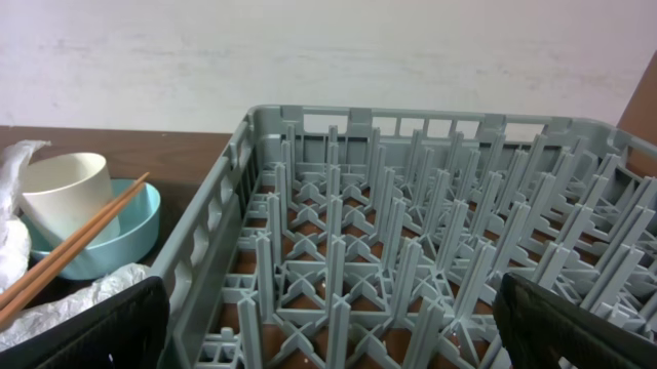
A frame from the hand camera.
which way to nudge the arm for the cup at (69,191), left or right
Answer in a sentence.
To center on the cup at (69,191), the arm must translate left.
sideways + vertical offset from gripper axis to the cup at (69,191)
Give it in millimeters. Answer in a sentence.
To line the gripper up with the cup at (69,191) in its own frame, it should move 213 millimeters to the left and 48 millimeters down.
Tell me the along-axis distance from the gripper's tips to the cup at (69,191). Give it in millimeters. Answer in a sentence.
The forward offset of the cup at (69,191) from the gripper's fingertips along the approach axis is 172 millimeters.
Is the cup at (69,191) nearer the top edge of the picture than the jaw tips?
Yes.
